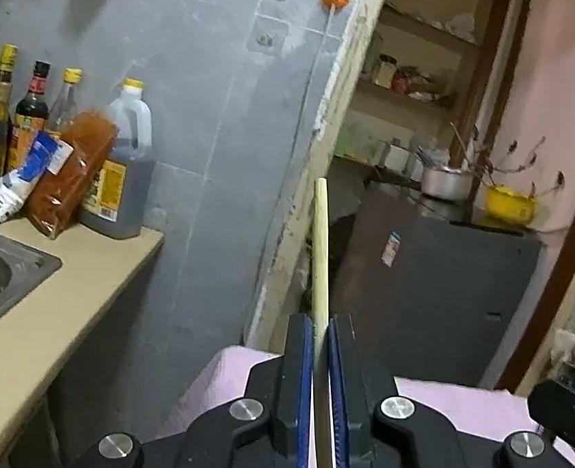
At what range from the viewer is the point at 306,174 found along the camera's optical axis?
2.428ft

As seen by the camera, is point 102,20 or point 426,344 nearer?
point 102,20

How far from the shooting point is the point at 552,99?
1330mm

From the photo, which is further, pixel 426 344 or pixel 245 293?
pixel 426 344

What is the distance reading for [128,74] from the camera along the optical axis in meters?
0.67

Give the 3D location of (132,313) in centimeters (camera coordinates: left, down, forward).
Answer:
(31.1, 16.0, 79.4)

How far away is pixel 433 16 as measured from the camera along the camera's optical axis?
6.064 feet

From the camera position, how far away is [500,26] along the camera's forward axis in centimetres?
172.7

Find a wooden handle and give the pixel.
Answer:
(322, 248)

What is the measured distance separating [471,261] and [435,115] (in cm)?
109.8

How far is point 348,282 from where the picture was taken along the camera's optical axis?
1.56 m

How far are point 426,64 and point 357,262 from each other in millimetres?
1156

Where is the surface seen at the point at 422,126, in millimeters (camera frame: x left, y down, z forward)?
(-691, -548, 2033)

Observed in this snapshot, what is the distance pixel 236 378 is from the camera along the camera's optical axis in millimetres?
430

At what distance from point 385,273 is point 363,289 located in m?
0.16

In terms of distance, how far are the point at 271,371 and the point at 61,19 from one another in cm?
81.1

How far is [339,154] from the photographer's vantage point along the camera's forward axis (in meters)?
1.86
